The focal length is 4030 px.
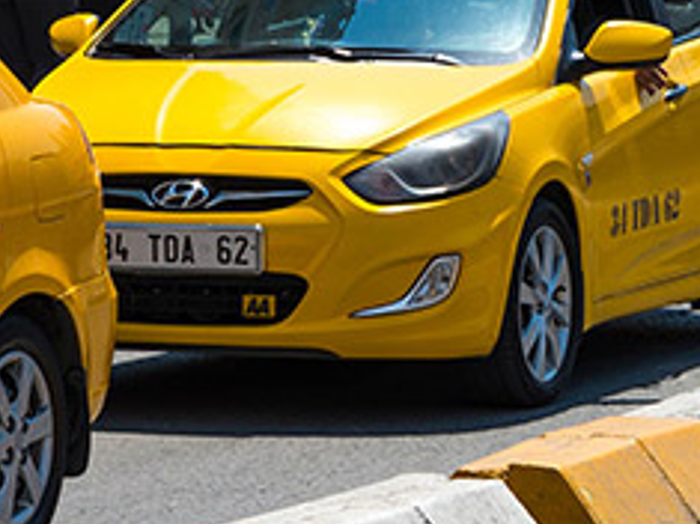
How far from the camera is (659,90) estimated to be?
11.4 metres

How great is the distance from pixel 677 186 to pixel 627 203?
44 cm

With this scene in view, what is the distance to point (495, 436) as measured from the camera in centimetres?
1021

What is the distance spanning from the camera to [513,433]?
1024cm

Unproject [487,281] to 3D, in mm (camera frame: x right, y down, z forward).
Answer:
(346, 49, 10262)

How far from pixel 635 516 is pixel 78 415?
115 centimetres

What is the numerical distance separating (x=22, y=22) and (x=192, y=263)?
5.71 meters

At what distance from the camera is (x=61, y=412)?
8118 mm

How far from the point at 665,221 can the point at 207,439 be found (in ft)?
6.20

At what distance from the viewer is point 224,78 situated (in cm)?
1093

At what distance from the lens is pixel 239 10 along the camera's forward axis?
11616mm

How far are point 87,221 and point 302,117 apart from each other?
2293mm

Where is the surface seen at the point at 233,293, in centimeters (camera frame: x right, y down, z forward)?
(-29, 8, 1023)

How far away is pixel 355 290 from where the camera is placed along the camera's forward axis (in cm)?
1017

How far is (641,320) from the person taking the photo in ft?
43.5

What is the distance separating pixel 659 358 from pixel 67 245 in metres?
4.25

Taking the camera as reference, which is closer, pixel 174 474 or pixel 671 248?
pixel 174 474

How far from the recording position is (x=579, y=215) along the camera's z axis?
10.8 m

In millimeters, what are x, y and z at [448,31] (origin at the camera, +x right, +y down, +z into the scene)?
(273, -643, 11264)
